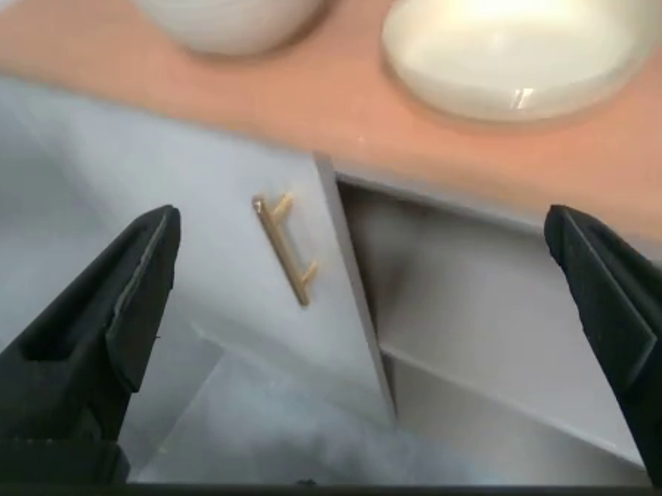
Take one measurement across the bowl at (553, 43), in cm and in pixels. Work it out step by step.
Real size ≈ 14.2 cm
Edge pixels: (383, 43), (659, 43)
Size in pixels = 659 - 383 = 276 px
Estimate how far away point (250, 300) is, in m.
0.66
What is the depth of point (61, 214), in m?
0.66
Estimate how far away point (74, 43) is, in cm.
43.0
